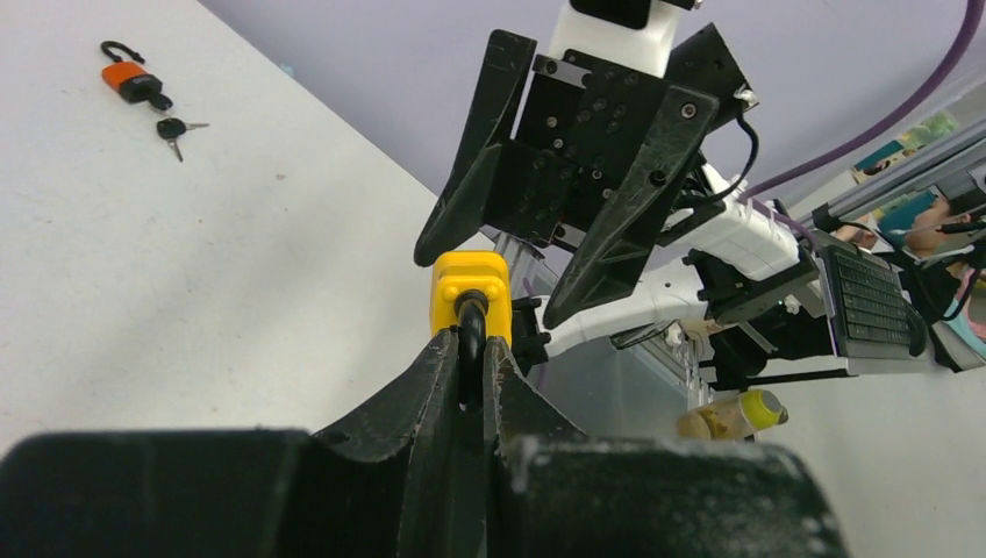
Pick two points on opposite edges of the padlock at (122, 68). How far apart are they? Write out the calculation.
Actual span: about 10.7 cm
Edges: (101, 47), (163, 109)
Apparent span = sqrt((163 - 101)^2 + (109 - 47)^2) = 88 px
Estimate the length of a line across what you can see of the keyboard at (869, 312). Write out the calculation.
Actual span: about 14.5 cm
Edges: (861, 255), (876, 357)
Apparent span = sqrt((876 - 861)^2 + (357 - 255)^2) = 103 px
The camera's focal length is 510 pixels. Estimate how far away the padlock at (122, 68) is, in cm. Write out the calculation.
Distance = focal length * actual span / apparent span = 510 * 10.7 / 88 = 62.0 cm
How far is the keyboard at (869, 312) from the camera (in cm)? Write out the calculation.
Distance = focal length * actual span / apparent span = 510 * 14.5 / 103 = 71.8 cm
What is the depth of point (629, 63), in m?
0.240
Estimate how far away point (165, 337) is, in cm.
49.2
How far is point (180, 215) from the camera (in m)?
0.561
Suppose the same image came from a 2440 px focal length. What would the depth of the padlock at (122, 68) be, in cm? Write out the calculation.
Distance = focal length * actual span / apparent span = 2440 * 10.7 / 88 = 296.7 cm
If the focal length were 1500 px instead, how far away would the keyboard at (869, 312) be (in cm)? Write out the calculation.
Distance = focal length * actual span / apparent span = 1500 * 14.5 / 103 = 211.2 cm
